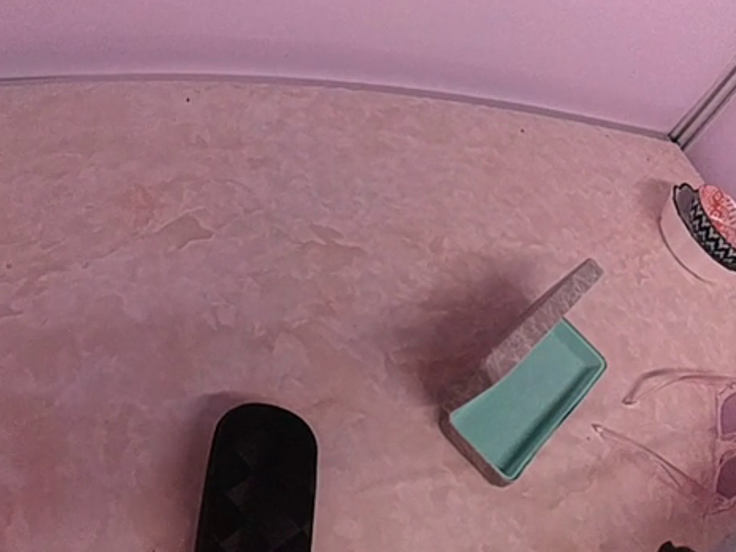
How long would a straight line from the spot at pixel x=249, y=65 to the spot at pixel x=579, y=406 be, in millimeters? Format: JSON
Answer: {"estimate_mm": 463}
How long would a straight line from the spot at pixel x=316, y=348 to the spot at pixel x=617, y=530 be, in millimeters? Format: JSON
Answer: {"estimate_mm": 267}
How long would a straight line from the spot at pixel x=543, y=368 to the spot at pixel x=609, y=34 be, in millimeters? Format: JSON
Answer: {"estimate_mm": 483}
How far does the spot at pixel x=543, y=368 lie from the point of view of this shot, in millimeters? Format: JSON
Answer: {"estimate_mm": 434}
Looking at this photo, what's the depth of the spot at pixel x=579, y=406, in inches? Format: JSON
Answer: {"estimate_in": 16.8}
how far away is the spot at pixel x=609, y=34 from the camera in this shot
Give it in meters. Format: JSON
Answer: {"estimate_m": 0.646}
